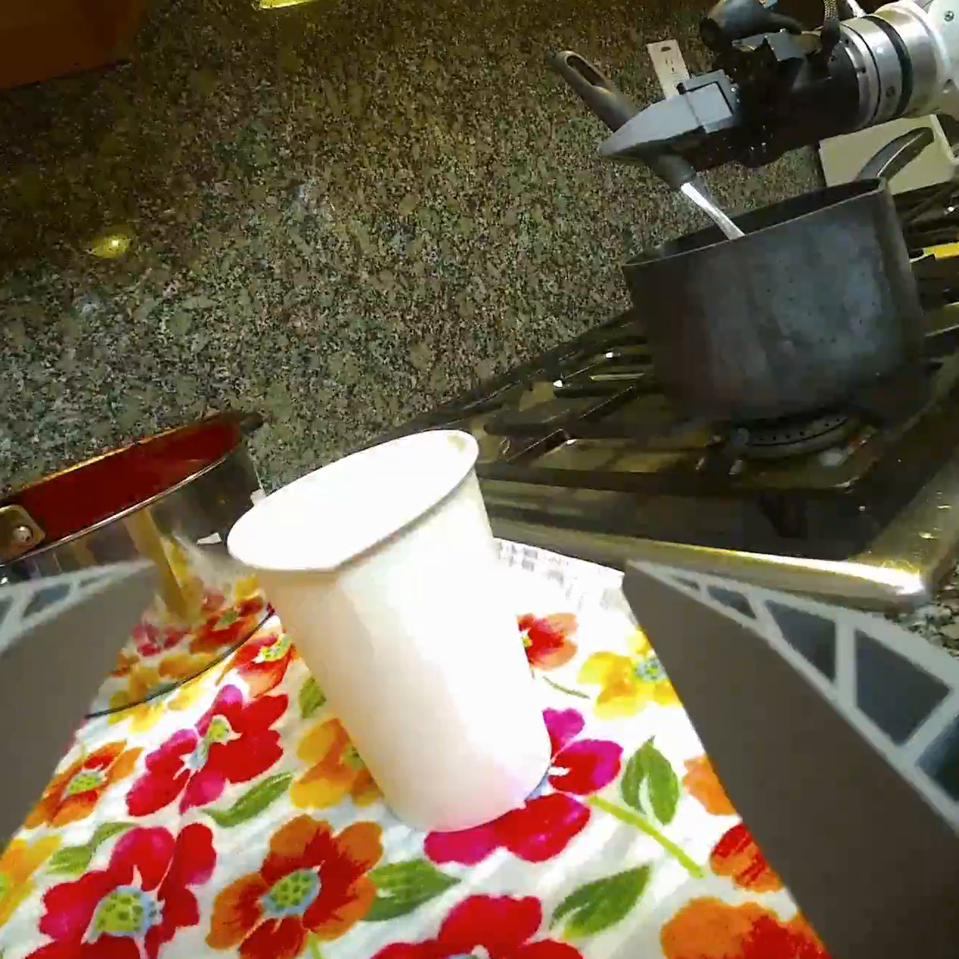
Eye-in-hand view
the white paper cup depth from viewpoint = 7 in
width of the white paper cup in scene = 3 in
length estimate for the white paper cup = 5 in
